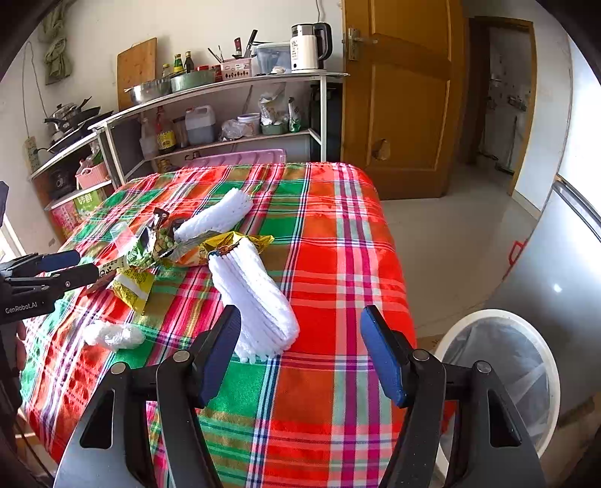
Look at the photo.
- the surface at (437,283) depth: 0.87 meters
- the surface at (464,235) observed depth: 1.10 meters
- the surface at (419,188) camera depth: 1.31 meters
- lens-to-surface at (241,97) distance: 1.10 meters
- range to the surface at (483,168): 2.01 meters
